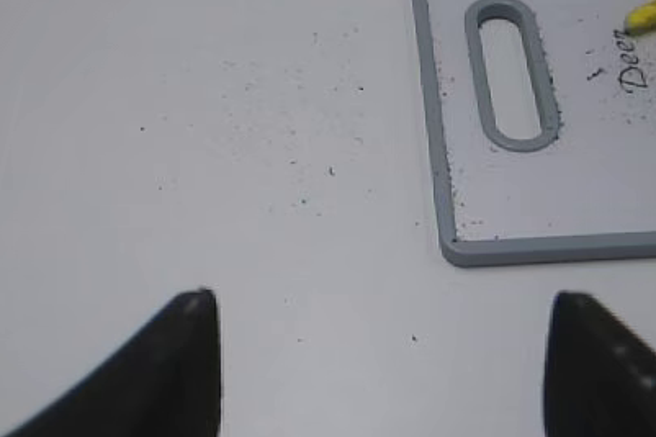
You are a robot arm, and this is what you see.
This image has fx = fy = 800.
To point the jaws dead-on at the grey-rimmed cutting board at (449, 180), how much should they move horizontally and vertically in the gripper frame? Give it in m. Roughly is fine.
0.04 metres right; 0.09 metres down
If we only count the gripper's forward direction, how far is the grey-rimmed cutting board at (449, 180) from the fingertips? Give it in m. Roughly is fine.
about 0.26 metres
